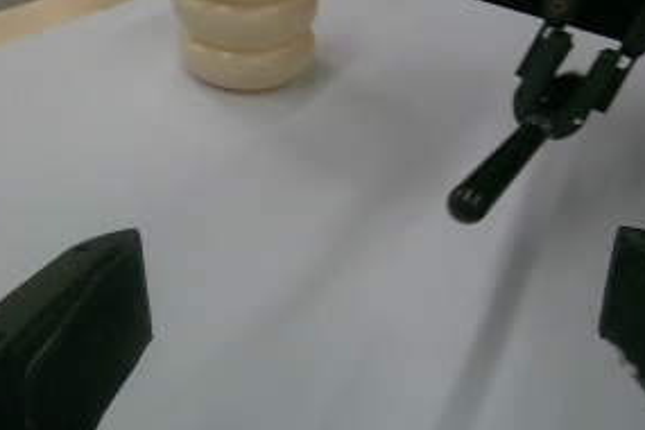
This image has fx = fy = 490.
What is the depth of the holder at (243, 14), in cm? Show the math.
Physical span ≈ 9.3 cm
Opposite edges: (177, 18), (313, 18)
Span in pixels = 313 − 177 = 136 px
Depth = focal length × physical span ÷ span in pixels = 490 × 9.3 ÷ 136 = 33.5 cm
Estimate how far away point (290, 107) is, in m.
0.353
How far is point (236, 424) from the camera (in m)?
0.193
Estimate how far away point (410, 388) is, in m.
0.210
